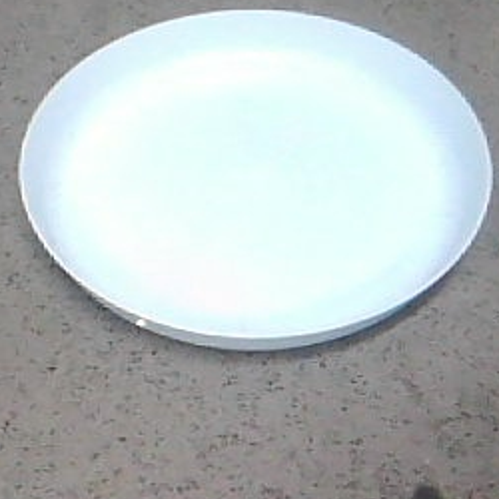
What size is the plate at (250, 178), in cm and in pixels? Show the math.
Physical size ≈ 18.1 cm
Edge pixels: (20, 179), (490, 179)
Size in the image = 490 - 20 = 470 px
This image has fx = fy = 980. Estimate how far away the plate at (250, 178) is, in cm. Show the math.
Depth = focal length * physical size / size in the image = 980 * 18.1 / 470 = 37.7 cm
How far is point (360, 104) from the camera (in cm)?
42.0
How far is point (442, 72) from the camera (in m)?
0.438
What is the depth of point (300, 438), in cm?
33.1
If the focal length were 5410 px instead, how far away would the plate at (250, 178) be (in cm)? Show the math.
Depth = focal length * physical size / size in the image = 5410 * 18.1 / 470 = 208.3 cm
